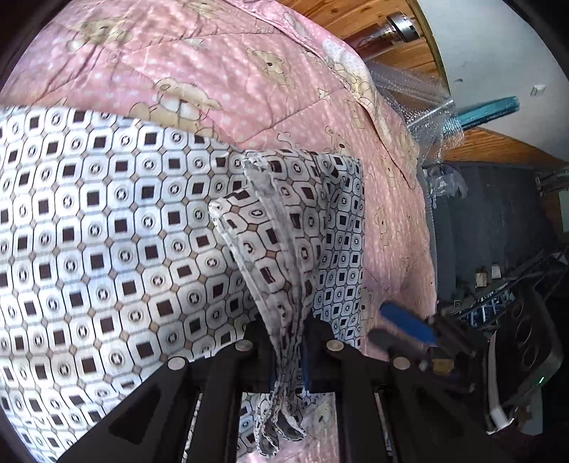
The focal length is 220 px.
| the surface at (457, 177) camera range | 1.295 m |
| far object the surface at (370, 248) vs the surface at (402, 243) | the surface at (402, 243) |
| the surface at (161, 257) z-depth | 0.095 m |
| spatial distance the surface at (457, 177) to the surface at (363, 406) | 1.931 m |
| farther object (the surface at (131, 289) | the surface at (363, 406)) | the surface at (131, 289) |
